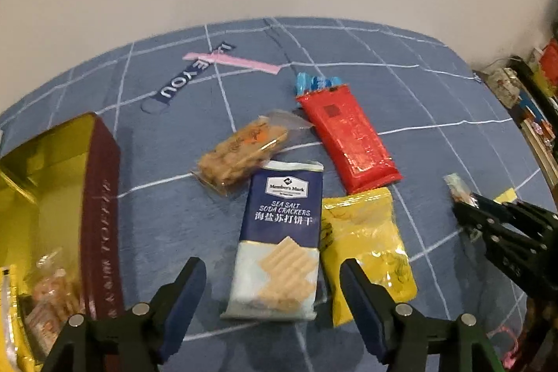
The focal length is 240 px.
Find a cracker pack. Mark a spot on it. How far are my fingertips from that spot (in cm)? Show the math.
Where the fingertips would meet: pixel (271, 258), depth ≈ 13.1 cm
Cracker pack: pixel (280, 239), depth ≈ 15.4 cm
Forward = object depth − fingertip depth = 15.4 − 13.1 = 2.3 cm
Right of the fingertips ≈ 0.6 cm
Down from the fingertips ≈ -0.7 cm
Total distance = √(forward² + right² + down²) = √(2.3² + 0.6² + (-0.7)²) = 2.5 cm
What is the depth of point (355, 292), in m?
0.090
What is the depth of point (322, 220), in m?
0.171
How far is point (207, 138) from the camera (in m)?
0.208
